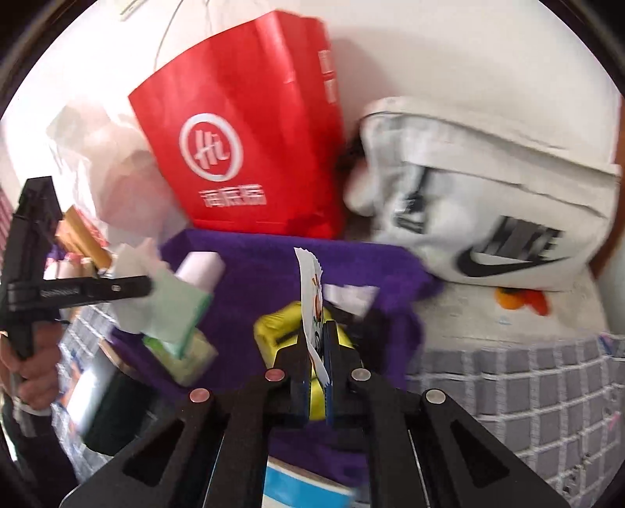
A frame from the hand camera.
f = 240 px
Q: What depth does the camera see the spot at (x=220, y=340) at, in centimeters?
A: Somewhere near 23.2 cm.
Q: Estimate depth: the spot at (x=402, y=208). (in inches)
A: The camera is 8.5 in from the spot at (x=402, y=208).
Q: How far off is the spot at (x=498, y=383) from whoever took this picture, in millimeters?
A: It's about 151 mm away.
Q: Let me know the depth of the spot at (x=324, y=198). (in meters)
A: The camera is 0.245 m from the spot at (x=324, y=198).
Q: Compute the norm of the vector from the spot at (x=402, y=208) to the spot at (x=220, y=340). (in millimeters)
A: About 229 mm.
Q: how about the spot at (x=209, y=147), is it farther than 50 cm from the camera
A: No.
